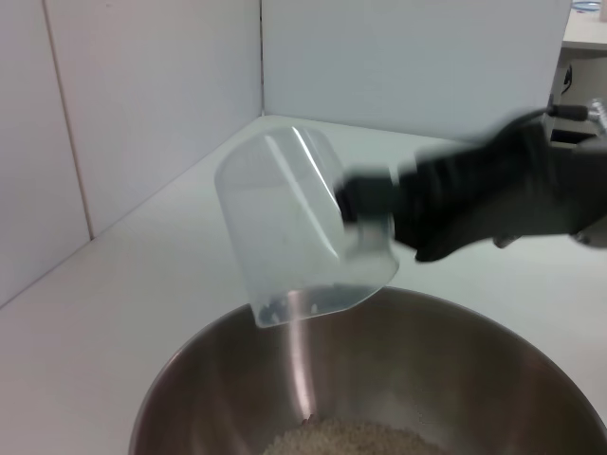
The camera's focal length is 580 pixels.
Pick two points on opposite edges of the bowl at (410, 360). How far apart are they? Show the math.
True size ≈ 20.5 cm
Edge pixels: (161, 371), (561, 371)
Apparent size = 561 − 161 = 400 px
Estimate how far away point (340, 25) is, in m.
0.771
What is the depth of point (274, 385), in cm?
36.2
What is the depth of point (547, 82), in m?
0.721
